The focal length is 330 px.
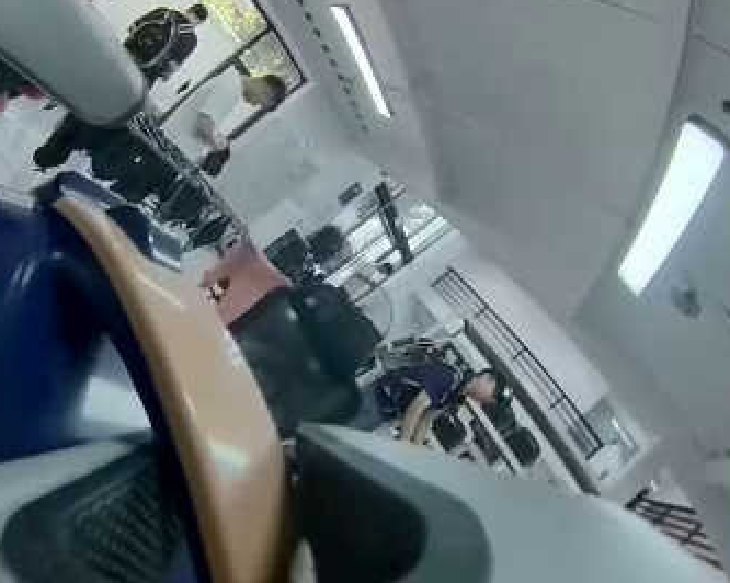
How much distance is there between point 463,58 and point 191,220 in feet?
7.119

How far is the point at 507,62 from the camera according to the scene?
73.20 inches

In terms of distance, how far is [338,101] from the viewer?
419.2 cm

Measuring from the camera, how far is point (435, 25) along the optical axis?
203.7 centimetres

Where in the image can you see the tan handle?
(191, 367)

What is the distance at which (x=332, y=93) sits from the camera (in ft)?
13.306

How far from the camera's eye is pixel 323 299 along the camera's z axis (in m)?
1.081

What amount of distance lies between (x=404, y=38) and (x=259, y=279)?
2.246 metres

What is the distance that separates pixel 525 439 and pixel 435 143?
2.719m

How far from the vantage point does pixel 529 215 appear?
289.7cm

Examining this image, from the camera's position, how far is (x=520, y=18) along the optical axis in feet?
4.979

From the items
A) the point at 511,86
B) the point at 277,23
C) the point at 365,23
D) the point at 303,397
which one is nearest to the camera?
the point at 303,397

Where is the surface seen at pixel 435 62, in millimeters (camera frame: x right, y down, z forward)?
(660, -1765, 2381)

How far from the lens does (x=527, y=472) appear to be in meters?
2.465

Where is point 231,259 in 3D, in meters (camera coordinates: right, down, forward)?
(-1.062, -0.253, 2.503)

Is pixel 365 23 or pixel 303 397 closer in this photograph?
pixel 303 397

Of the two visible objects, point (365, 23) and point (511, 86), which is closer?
point (511, 86)

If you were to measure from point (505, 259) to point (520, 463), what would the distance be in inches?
76.91
